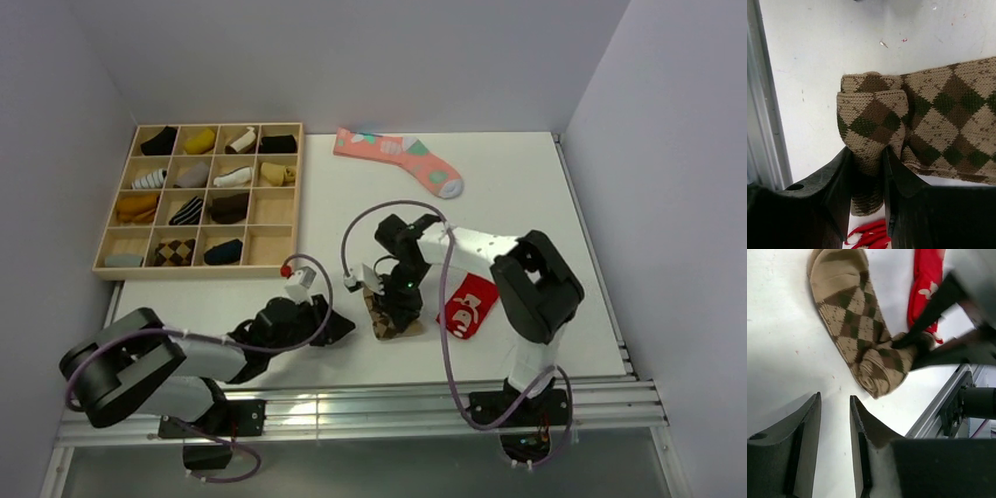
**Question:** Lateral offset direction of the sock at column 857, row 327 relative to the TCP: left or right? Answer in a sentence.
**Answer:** To reach the sock at column 857, row 327, the hand has to go right.

